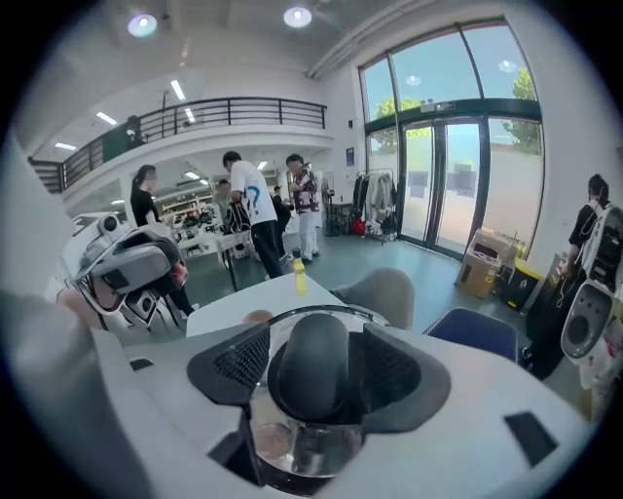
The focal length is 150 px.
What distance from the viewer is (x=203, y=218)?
3343 millimetres

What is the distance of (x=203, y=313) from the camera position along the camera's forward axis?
570 mm

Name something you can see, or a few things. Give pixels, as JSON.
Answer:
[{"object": "knob", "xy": [310, 362]}]

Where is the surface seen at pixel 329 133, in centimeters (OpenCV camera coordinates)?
(49.2, -394.5, 405.7)

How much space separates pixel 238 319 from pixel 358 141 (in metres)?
4.62

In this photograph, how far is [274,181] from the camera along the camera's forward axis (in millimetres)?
5344

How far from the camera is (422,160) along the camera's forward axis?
2.40 m

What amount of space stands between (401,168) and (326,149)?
286.9 centimetres

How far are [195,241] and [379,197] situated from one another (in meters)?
5.16

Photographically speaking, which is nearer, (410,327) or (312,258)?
(410,327)

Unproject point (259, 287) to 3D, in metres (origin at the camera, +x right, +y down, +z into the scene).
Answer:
(-0.297, 0.190, 0.755)

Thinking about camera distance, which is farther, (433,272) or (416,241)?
(416,241)

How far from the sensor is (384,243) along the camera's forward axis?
342.5cm

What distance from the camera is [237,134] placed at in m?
2.99

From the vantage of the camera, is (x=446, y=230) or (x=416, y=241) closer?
(x=446, y=230)

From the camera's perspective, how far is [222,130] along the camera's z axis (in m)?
2.68

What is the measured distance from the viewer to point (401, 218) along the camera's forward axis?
3.32 meters

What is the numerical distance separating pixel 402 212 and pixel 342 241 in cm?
168.4
